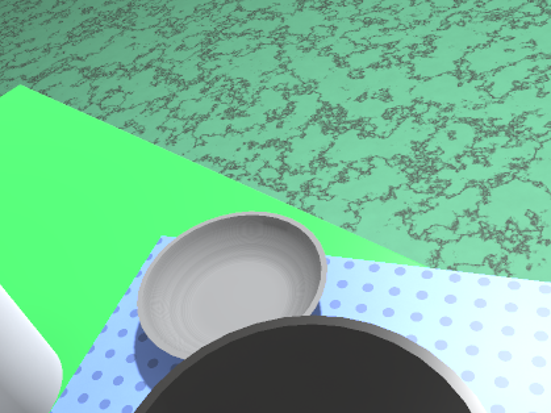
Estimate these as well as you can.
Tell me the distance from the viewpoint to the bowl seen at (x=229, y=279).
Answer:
0.33m
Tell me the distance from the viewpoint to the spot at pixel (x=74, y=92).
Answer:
2.60m
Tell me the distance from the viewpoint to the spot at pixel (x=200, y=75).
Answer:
2.46m
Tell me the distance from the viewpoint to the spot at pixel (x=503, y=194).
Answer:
1.62m
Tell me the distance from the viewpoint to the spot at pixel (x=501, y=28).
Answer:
2.22m
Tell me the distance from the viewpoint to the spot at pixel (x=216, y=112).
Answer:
2.23m
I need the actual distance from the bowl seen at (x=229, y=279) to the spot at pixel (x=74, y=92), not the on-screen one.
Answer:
2.48m
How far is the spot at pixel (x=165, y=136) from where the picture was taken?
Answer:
2.19m
